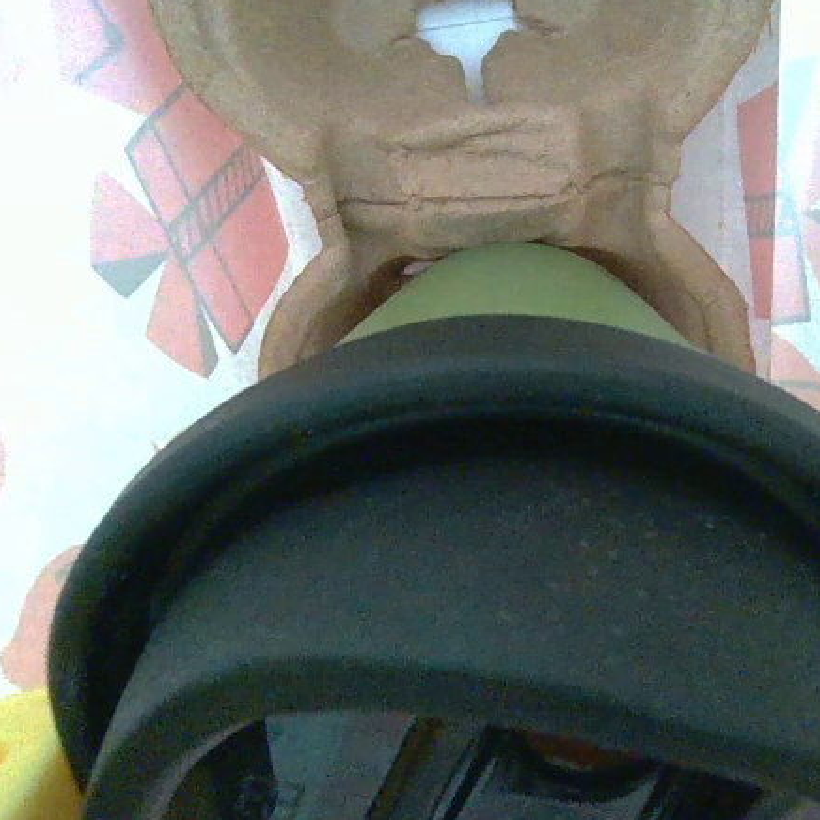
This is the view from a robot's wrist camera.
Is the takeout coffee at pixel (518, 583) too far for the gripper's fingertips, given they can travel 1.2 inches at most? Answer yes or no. yes
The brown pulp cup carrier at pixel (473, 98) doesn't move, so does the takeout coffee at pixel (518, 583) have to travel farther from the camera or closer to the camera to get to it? farther
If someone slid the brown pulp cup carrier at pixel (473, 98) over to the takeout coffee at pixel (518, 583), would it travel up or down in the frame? down
